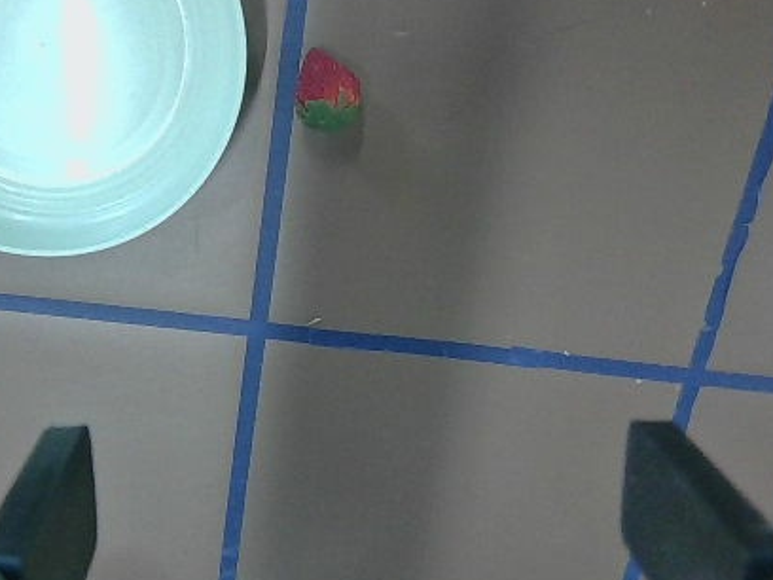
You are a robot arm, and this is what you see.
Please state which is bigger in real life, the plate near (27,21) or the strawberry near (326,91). the plate
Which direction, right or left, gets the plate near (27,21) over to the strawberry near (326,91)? right
